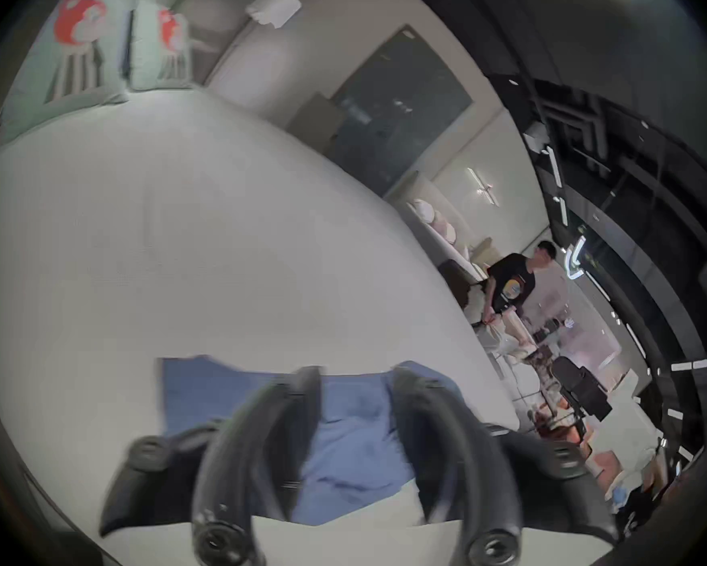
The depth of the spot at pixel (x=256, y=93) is 6 feet.
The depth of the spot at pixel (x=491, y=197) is 12 feet.
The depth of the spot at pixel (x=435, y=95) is 7 feet.
